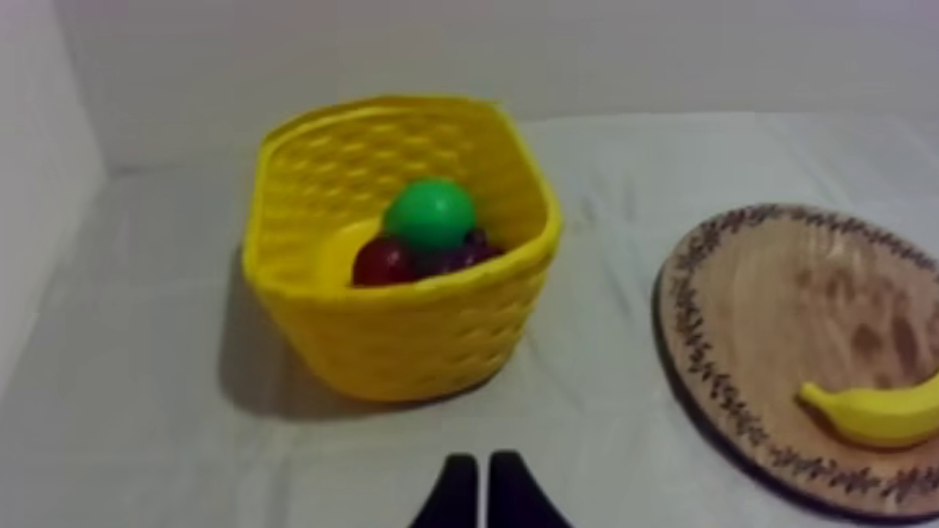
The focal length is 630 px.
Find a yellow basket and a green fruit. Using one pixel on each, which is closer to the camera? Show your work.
Yellow basket: at (408, 341), depth ≈ 34.1 cm
Green fruit: at (431, 211), depth ≈ 44.8 cm
Comparison: 34.1 < 44.8
Closer to the camera: yellow basket
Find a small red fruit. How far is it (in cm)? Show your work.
Location: (382, 266)
Edge pixels: (353, 265), (410, 256)
Size in the image = √((410 − 353)² + (265 − 256)²) = 58 px
Actual size ≈ 4.0 cm
Depth = focal length × actual size / size in the image = 630 × 4.0 / 58 = 43.4 cm
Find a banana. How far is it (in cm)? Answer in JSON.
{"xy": [884, 418], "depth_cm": 33.4}
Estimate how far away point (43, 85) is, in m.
0.491
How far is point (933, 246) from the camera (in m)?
0.492
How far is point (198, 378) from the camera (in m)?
0.416
